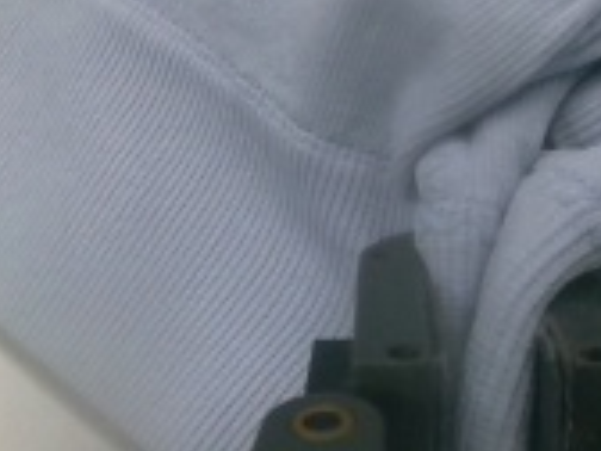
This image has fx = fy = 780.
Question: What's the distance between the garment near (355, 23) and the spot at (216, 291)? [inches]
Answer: 1.7

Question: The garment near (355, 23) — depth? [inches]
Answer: 4.2

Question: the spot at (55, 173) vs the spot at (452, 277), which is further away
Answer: spot at (55, 173)

